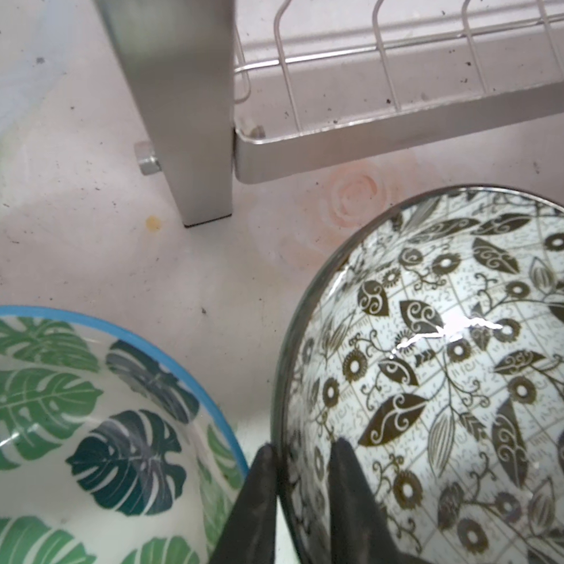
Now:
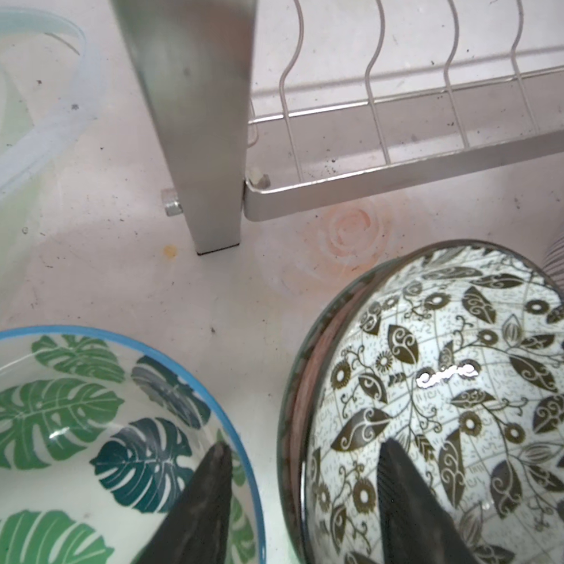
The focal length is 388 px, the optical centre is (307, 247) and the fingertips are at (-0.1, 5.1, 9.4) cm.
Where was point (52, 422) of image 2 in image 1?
[20, 417]
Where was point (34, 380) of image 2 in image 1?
out of view
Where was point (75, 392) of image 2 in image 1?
[45, 384]
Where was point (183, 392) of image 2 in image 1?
[166, 381]
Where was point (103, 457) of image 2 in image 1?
[81, 456]
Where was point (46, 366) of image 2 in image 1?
[4, 354]
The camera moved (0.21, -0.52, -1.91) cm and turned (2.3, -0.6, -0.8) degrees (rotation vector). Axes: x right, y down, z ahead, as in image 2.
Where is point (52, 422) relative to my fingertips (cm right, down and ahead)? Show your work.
Match in image 1: (20, 417)
Lens distortion: small
With the camera's turn undone = (20, 417) rotated by (-2.3, 0.6, 0.8) degrees = (19, 430)
Disparity in x = 19 − 52 = -33 px
Pixels from centre = 19 − 307 = -288 px
Depth = (focal length × move right − pixels from centre × move ahead) / disparity = (388 × 0.21 − (-288) × (-1.91)) / (-33) = (81.48 − 550.08) / (-33) = -468.6 / (-33) = 14.2 cm
Right of the camera ≈ -9.3 cm
Down from the camera ≈ 6.0 cm
From the fingertips = (right, down, depth) − fingertips = (-9.3, 6.0, 14.2) − (-0.1, 5.1, 9.4) = (-9.2, 0.9, 4.8) cm
Between the fingers? no
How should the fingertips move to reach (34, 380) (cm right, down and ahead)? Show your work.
Match in image 1: out of view, so can't triangulate
Depth by eye ≈ 12.6 cm
Right of the camera ≈ -8.8 cm
Down from the camera ≈ 4.1 cm
From the fingertips = (right, down, depth) − fingertips = (-8.8, 4.1, 12.6) − (-0.1, 5.1, 9.4) = (-8.7, -1.0, 3.2) cm
Between the fingers? no
